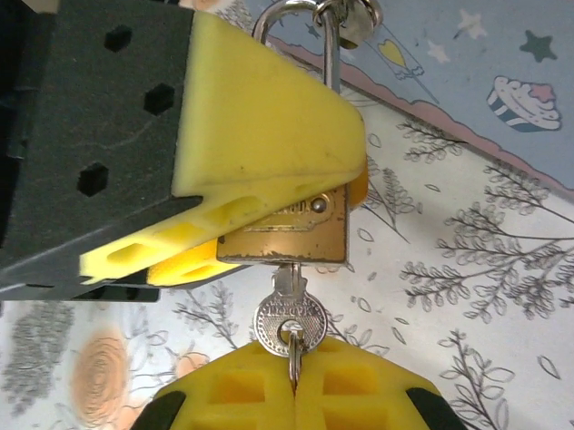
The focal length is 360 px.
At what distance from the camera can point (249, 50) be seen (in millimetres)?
63

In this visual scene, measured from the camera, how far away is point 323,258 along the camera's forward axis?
2.88 inches

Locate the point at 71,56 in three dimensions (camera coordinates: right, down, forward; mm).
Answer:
(-41, -30, 67)

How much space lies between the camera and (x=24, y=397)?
7.38 inches

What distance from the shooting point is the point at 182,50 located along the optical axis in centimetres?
6.1

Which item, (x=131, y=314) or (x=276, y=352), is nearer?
(x=276, y=352)

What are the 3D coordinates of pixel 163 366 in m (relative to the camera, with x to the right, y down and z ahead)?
(-0.052, 0.064, 0.149)

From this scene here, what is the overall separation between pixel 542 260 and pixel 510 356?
0.028 meters

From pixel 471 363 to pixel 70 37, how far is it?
123mm

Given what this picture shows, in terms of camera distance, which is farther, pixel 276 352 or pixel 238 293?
pixel 238 293

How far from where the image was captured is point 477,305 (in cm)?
10.0

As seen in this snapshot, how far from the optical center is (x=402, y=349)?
4.17 inches

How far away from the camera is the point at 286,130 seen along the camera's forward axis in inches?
2.50

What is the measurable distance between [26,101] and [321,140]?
0.062m

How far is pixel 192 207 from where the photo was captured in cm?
5.9

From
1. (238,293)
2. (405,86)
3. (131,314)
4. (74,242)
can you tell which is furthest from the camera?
(131,314)

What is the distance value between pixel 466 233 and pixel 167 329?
4.90 inches

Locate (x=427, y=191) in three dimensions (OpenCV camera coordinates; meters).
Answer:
(0.047, -0.008, 0.118)

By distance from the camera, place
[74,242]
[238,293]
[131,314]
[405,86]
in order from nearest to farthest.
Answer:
[74,242]
[405,86]
[238,293]
[131,314]

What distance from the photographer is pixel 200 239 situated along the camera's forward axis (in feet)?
0.245

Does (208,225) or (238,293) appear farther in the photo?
(238,293)

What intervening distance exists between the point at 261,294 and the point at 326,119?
0.279 feet

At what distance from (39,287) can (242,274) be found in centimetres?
8.1
